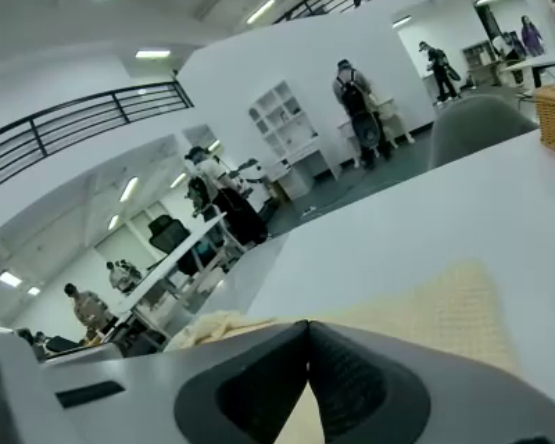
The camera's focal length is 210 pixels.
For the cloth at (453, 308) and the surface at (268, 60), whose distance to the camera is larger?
the surface at (268, 60)
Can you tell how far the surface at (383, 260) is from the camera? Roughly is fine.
about 0.3 meters
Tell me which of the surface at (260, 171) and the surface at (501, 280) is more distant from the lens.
the surface at (260, 171)
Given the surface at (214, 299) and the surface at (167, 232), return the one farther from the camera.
the surface at (167, 232)
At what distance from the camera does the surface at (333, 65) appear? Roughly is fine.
about 2.8 meters
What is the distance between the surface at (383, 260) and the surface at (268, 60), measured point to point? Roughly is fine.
about 4.1 meters
